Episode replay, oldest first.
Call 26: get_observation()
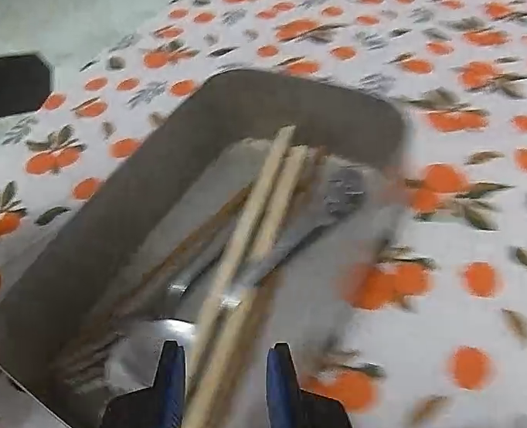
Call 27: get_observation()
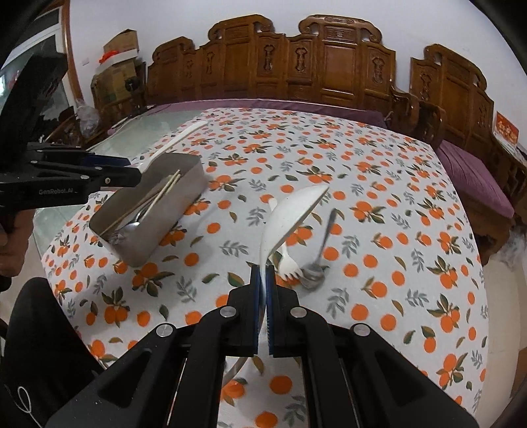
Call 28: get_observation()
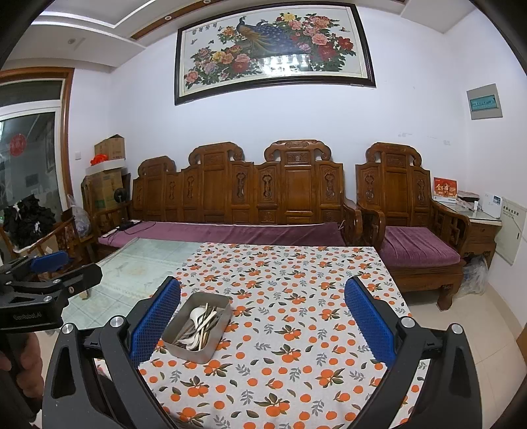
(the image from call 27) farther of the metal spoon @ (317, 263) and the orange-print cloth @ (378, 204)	The orange-print cloth.
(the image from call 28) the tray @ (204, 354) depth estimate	36.3 cm.
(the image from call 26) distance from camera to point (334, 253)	24.1 cm.
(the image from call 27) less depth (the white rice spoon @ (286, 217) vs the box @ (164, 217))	The white rice spoon.
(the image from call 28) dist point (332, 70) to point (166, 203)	190.9 cm.
